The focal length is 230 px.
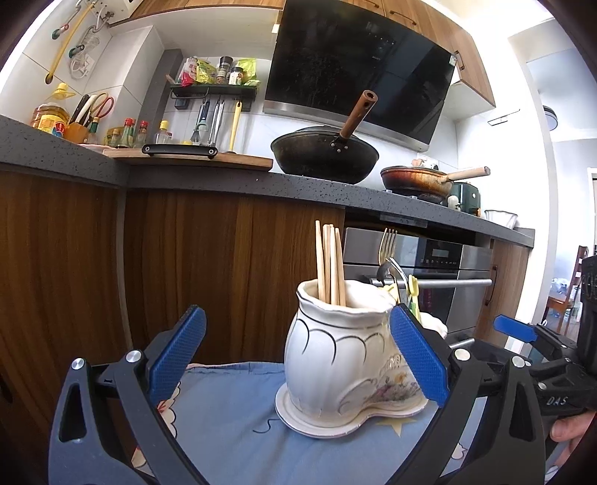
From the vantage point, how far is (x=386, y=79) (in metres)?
0.800

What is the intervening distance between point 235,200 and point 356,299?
30.2cm

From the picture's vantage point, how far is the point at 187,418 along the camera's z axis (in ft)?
0.519

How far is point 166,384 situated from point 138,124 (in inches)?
36.24

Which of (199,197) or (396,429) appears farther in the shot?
(199,197)

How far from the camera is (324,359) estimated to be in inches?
6.06

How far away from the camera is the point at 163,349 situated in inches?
2.80

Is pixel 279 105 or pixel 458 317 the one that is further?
pixel 279 105

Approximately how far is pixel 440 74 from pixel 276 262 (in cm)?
122.0

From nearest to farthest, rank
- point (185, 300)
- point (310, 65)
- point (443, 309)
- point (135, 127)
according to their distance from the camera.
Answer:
point (185, 300)
point (443, 309)
point (135, 127)
point (310, 65)

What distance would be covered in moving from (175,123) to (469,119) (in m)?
1.703

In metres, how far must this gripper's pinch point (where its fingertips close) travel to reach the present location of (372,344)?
0.075

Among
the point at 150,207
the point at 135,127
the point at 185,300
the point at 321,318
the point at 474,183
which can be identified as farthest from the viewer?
the point at 474,183

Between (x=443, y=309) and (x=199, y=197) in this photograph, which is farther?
(x=443, y=309)

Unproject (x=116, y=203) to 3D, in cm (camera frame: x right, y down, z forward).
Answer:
(-36.0, -8.4, 35.3)

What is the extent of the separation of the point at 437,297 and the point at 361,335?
53.1 centimetres

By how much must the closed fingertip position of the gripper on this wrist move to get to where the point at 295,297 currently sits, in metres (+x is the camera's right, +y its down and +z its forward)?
(0.000, 0.073, 0.334)

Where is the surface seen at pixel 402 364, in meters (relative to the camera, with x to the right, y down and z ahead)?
(0.098, 0.110, 0.174)

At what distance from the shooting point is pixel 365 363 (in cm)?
15.2

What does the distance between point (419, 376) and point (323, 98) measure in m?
1.064

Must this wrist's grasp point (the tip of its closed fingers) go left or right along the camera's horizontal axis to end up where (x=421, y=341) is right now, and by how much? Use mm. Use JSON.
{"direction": "right", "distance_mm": 52}

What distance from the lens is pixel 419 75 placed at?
0.767 meters

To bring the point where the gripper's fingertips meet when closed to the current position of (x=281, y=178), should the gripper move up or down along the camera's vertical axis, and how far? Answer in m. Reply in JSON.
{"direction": "up", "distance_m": 0.154}

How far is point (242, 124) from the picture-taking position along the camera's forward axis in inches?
36.22

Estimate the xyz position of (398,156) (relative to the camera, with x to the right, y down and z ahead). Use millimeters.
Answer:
(550, -471, 1078)

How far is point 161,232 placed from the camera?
1.306 feet

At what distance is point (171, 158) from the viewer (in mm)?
322
